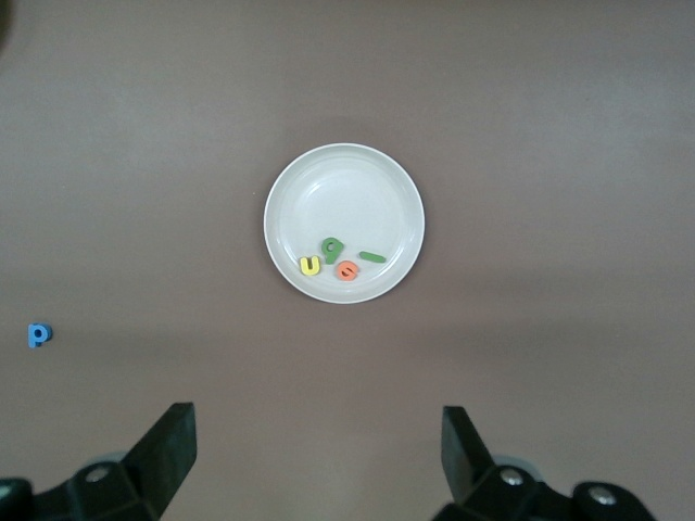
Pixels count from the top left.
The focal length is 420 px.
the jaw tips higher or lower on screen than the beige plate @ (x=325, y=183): lower
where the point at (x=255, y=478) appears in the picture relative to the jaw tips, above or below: below
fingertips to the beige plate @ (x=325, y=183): 399 mm
